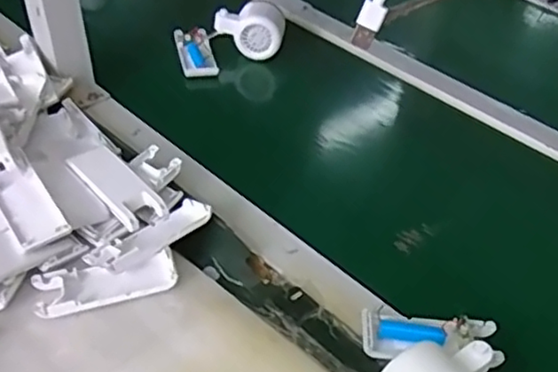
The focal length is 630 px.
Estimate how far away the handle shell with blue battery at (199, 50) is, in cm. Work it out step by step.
Edge pixels: (194, 27), (209, 77)
Real span ≈ 6.3 cm
Span in the image = √((209 − 194)² + (77 − 27)²) = 52 px
Depth = focal length × real span ÷ span in the image = 630 × 6.3 ÷ 52 = 76.3 cm
